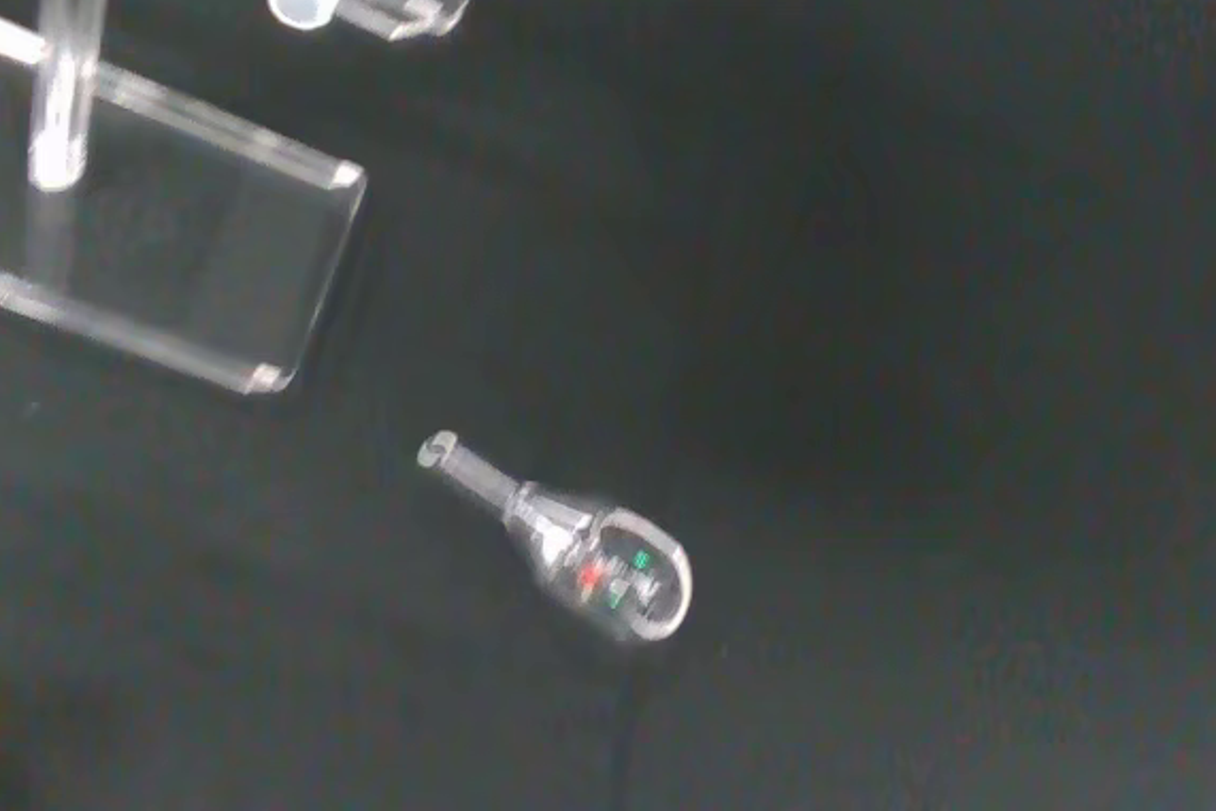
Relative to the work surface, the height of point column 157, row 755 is 0.0 inches.
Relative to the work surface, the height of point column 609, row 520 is 0.6 inches.
